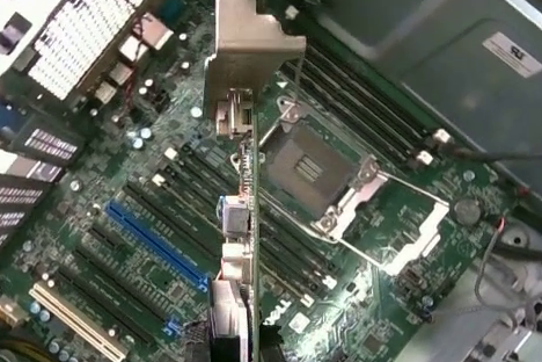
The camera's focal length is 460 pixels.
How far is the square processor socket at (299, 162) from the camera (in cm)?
34.6
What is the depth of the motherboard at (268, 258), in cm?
33.7
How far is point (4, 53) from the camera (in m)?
0.196
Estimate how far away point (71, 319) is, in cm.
33.3
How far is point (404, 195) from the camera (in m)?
0.343
